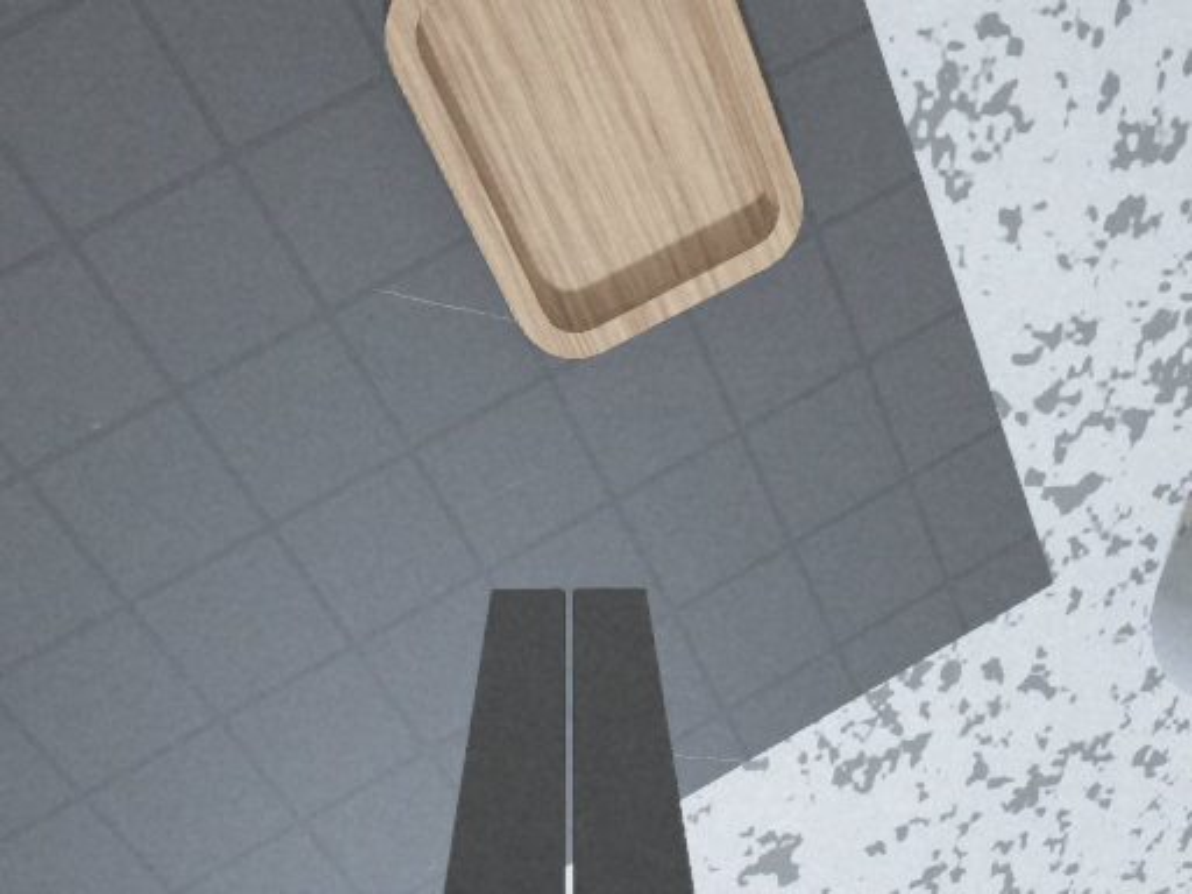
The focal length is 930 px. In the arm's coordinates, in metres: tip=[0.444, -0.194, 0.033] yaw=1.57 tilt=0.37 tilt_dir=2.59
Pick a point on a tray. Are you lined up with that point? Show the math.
Tray: at (601, 154)
Spot straight below the gripper: (473, 408)
Offset right in the picture ≈ 0.031 m
Offset up in the picture ≈ 0.060 m
Picture right, in the arm's axes = (cos(yaw), sin(yaw)) = (cos(1.57), sin(1.57)) = (0.001, 1.000)
Picture up, in the arm's axes = (-sin(yaw), cos(yaw)) = (-1.000, 0.001)
Move = offset right · picture right + offset up · picture up = 0.031 · (0.001, 1.000) + 0.060 · (-1.000, 0.001) = (-0.060, 0.031) m
Goal = tip + move = (0.444, -0.194) + (-0.060, 0.031) = (0.384, -0.163) m
Distance to move = √((-0.060)² + 0.031²) = 0.068 m
Lined up (within 0.02 m)? 0.068 ≥ 0.02, so no
